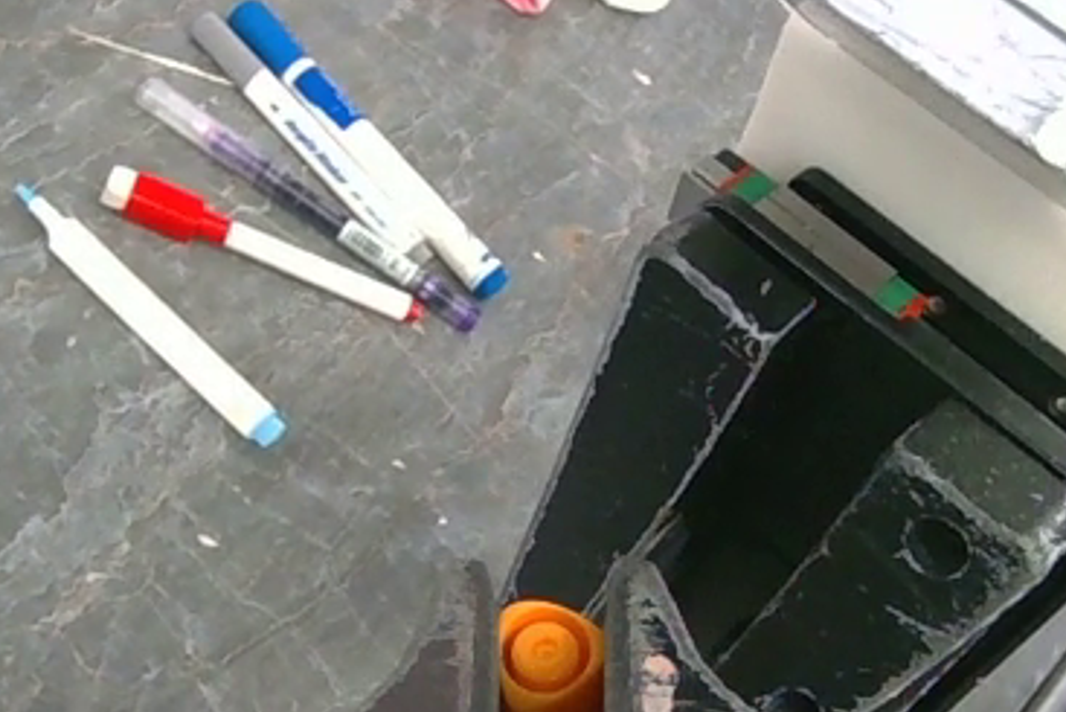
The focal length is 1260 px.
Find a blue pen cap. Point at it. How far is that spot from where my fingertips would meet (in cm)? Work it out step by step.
Where the fingertips would meet: pixel (561, 594), depth ≈ 14.9 cm
Blue pen cap: pixel (254, 24), depth ≈ 46.2 cm
Ahead = object depth - fingertip depth = 46.2 - 14.9 = 31.3 cm
Right of the fingertips ≈ -11.7 cm
Down from the fingertips ≈ -17.1 cm
Straight-line distance = √(ahead² + right² + down²) = √(31.3² + (-11.7)² + (-17.1)²) = 37.5 cm
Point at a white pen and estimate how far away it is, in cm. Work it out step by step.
Location: (74, 245)
Edge pixels: (18, 192), (278, 441)
Size in pixels = √((278 - 18)² + (441 - 192)²) = 360 px
Actual size ≈ 11.2 cm
Distance = focal length · actual size / size in pixels = 1260 · 11.2 / 360 = 39.2 cm
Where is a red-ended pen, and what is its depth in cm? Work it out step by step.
Location: (152, 201)
Edge pixels: (108, 183), (416, 319)
Size in pixels = √((416 - 108)² + (319 - 183)²) = 337 px
Actual size ≈ 11.0 cm
Distance = focal length · actual size / size in pixels = 1260 · 11.0 / 337 = 41.1 cm
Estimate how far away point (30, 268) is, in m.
0.386
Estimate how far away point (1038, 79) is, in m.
0.105
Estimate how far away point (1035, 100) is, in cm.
10.5
